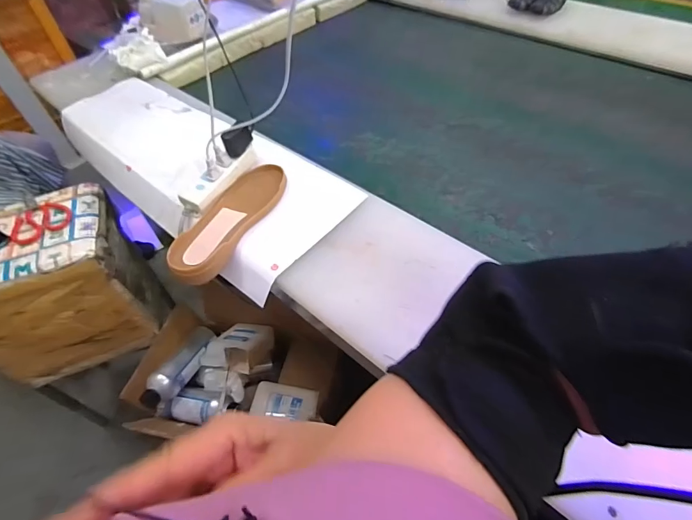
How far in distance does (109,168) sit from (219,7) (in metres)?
0.73

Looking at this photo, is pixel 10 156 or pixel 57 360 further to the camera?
pixel 10 156

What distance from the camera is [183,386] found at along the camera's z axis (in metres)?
1.01

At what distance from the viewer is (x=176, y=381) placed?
986 mm

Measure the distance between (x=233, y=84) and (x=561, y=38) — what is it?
97.5 cm

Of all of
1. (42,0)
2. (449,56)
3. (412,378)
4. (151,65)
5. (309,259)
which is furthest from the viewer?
(42,0)

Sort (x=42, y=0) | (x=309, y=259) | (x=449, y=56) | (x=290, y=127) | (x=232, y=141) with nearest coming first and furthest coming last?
1. (x=309, y=259)
2. (x=232, y=141)
3. (x=290, y=127)
4. (x=449, y=56)
5. (x=42, y=0)

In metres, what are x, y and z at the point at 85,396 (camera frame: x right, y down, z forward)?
(-0.893, 0.465, 1.297)

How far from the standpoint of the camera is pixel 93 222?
81.6 cm

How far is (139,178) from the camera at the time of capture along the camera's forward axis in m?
0.76

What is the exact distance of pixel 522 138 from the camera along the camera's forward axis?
0.89 m

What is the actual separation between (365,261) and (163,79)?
0.83m

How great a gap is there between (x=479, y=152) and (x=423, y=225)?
325mm

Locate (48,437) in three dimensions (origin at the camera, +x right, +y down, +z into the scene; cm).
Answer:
(-112.6, 67.1, 143.2)

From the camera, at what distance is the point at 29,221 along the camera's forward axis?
0.82m

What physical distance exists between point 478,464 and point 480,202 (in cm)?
64.7

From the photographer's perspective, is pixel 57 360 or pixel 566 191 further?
pixel 57 360

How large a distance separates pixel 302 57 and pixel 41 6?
5.450 feet

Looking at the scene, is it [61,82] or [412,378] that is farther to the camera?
[61,82]

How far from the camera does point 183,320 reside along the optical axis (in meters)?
1.06

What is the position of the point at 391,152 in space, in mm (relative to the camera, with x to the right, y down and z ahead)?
(101, -236, 836)

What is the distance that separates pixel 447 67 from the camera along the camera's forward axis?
1.22m

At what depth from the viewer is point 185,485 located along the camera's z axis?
0.19 meters
